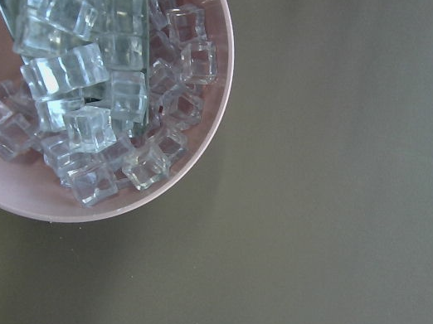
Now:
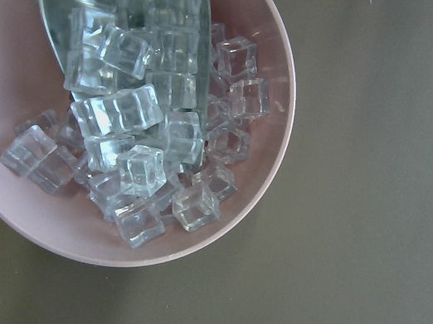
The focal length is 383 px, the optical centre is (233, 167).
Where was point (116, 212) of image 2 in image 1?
[68, 173]
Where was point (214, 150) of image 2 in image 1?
[167, 114]
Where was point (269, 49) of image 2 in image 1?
[211, 10]
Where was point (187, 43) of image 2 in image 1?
[131, 6]
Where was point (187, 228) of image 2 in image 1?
[139, 187]
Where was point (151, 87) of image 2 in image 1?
[95, 47]
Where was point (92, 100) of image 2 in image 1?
[38, 60]
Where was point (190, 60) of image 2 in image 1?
[135, 23]
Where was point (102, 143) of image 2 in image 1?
[50, 103]
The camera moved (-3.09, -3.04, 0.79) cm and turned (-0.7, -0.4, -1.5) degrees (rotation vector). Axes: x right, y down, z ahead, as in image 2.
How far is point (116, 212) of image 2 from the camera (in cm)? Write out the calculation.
Same point in image 1: (68, 173)
Lens distortion: small
Corrected for the turn = (68, 173) rotated by (0.7, 0.4, 1.5) degrees = (71, 164)
Disparity in y = 164 - 212 = -48 px
Pixels from centre = 164 - 167 = -3 px
Depth = (focal length * move down - pixels from centre * move ahead) / disparity = (383 * (-3.04) - (-3) * 0.79) / (-48) = (-1164.32 - (-2.37)) / (-48) = -1161.95 / (-48) = 24.2 cm
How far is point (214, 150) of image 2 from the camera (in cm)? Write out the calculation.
Same point in image 1: (167, 114)
Lens distortion: small
Corrected for the turn = (167, 114) rotated by (0.7, 0.4, 1.5) degrees = (171, 108)
Disparity in x = 171 - 214 = -43 px
Pixels from centre = 171 - 233 = -62 px
Depth = (focal length * move right - pixels from centre * move ahead) / disparity = (383 * (-3.09) - (-62) * 0.79) / (-43) = (-1183.47 - (-48.98)) / (-43) = -1134.49 / (-43) = 26.4 cm
